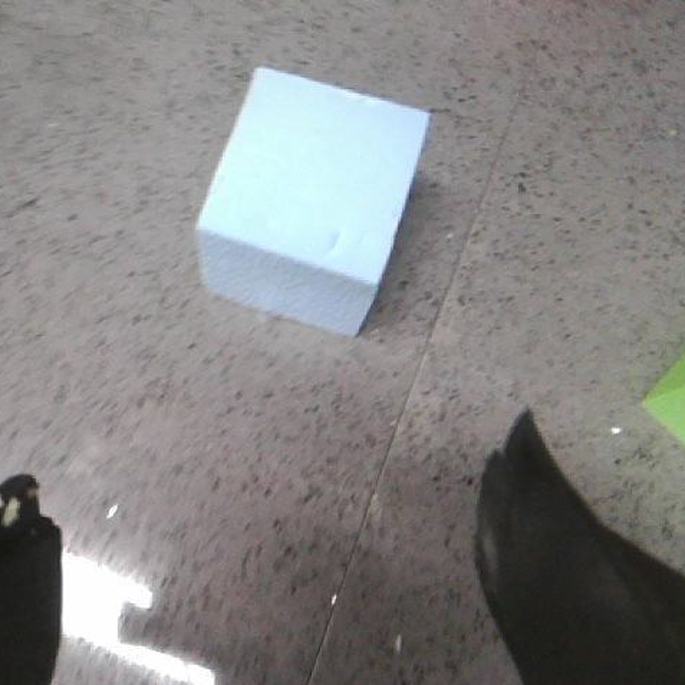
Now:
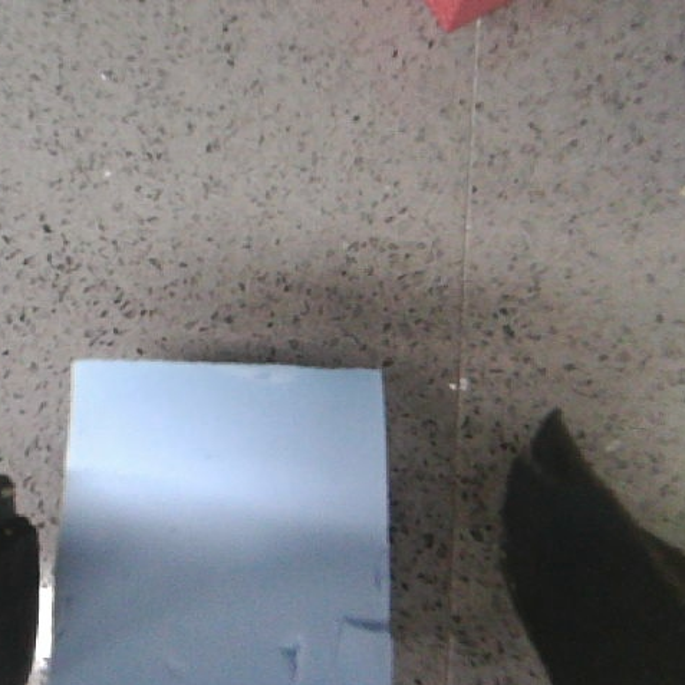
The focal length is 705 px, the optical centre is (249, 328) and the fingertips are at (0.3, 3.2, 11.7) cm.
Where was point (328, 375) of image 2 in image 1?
[396, 108]
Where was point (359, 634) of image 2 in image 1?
[373, 237]
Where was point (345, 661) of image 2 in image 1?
[361, 248]
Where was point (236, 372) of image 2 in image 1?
[345, 94]
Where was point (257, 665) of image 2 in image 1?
[314, 236]
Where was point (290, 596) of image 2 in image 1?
[342, 209]
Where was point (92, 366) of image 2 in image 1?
[268, 72]
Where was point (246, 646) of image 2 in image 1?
[311, 226]
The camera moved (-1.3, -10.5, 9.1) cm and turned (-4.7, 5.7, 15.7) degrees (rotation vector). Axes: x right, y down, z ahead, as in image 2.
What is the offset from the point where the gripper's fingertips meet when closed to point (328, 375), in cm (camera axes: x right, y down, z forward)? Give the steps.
Same point in image 1: (396, 108)
Lens distortion: small
Corrected for the turn = (396, 108) rotated by (4.7, -5.7, -15.7) degrees = (255, 23)
Disparity in y = 23 − 375 = -352 px
Pixels from centre = 23 − 328 = -305 px
Depth = (focal length × move down − pixels from centre × move ahead) ÷ disparity = (705 × (-10.5) − (-305) × 9.1) ÷ (-352) = (-7402.5 − (-2775.5)) ÷ (-352) = -4627 ÷ (-352) = 13.1 cm
Right of the camera = (x − centre x) × depth ÷ focal length = (328 − 249) × 13.1 ÷ 705 = 1.5 cm
Down from the camera = (y − centre y) × depth ÷ focal length = (375 − 328) × 13.1 ÷ 705 = 0.9 cm
Offset = (right, down, depth) − fingertips = (1.5, 0.9, 13.1) − (0.3, 3.2, 11.7) = (1.2, -2.3, 1.4) cm
Would closing now pinch that exact spot? no
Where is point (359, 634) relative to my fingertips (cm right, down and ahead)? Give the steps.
Same point in image 1: (373, 237)
Lens distortion: small
Corrected for the turn = (373, 237) rotated by (4.7, -5.7, -15.7) degrees = (267, 158)
Disparity in y = 158 − 634 = -476 px
Pixels from centre = 158 − 328 = -170 px
Depth = (focal length × move down − pixels from centre × move ahead) ÷ disparity = (705 × (-10.5) − (-170) × 9.1) ÷ (-476) = (-7402.5 − (-1547)) ÷ (-476) = -5855.5 ÷ (-476) = 12.3 cm
Right of the camera = (x − centre x) × depth ÷ focal length = (359 − 249) × 12.3 ÷ 705 = 1.9 cm
Down from the camera = (y − centre y) × depth ÷ focal length = (634 − 328) × 12.3 ÷ 705 = 5.3 cm
Offset = (right, down, depth) − fingertips = (1.9, 5.3, 12.3) − (0.3, 3.2, 11.7) = (1.6, 2.1, 0.6) cm
Would closing now pinch that exact spot? no
